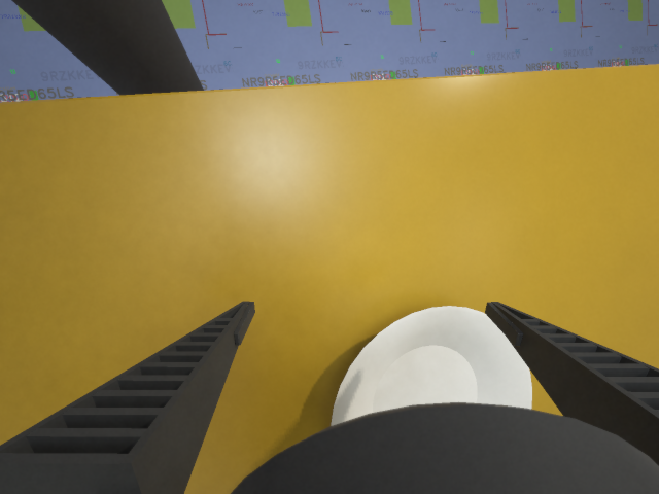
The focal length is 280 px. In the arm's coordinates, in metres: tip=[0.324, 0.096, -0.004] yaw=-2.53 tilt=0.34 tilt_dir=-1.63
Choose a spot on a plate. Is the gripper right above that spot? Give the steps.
Plate: at (435, 365)
Spot straight below the gripper: (342, 284)
Gap right in the image ≈ 0.066 m
Gap up in the image ≈ -0.060 m
Image right, in the arm's axes = (cos(yaw), sin(yaw)) = (cos(-2.53), sin(-2.53)) = (-0.819, -0.574)
Image up, in the arm's axes = (-sin(yaw), cos(yaw)) = (0.574, -0.819)
Move = gap right * image right + gap up * image up = 0.066 * (-0.819, -0.574) + (-0.060) * (0.574, -0.819) = (-0.088, 0.011) m
Goal = tip + move = (0.324, 0.096) + (-0.088, 0.011) = (0.236, 0.107) m
Length of the move = sqrt((-0.088)^2 + 0.011^2) = 0.089 m
Lined up (within 0.02 m)? 0.089 >= 0.02, so no
